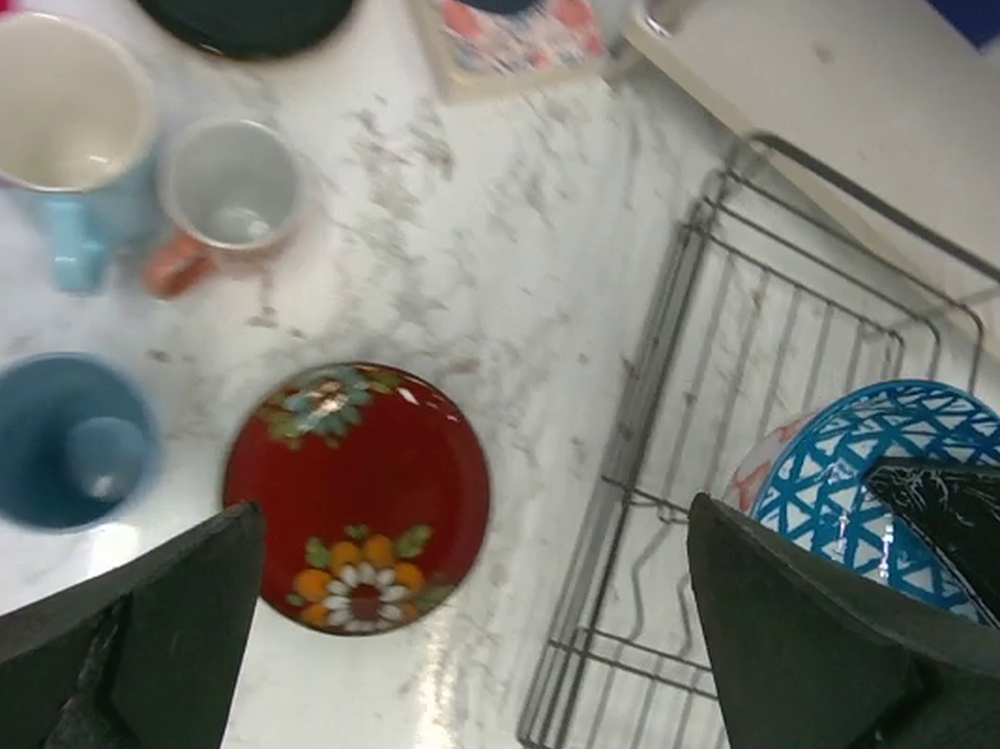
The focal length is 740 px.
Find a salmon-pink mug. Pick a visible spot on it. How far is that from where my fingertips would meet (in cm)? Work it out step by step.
Where the fingertips would meet: pixel (474, 522), depth ≈ 14.9 cm
Salmon-pink mug: pixel (233, 178), depth ≈ 39.1 cm
Ahead = object depth − fingertip depth = 39.1 − 14.9 = 24.2 cm
Right of the fingertips ≈ -13.2 cm
Down from the fingertips ≈ -15.3 cm
Distance = √(ahead² + right² + down²) = √(24.2² + (-13.2)² + (-15.3)²) = 31.5 cm
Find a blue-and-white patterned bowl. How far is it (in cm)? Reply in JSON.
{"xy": [815, 500], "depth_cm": 23.8}
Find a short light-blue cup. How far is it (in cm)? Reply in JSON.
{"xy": [45, 103], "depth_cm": 34.7}
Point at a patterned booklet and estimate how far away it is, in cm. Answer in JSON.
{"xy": [499, 34], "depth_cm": 48.2}
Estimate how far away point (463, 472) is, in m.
0.453
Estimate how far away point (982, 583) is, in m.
0.235
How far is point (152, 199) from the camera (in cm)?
36.7
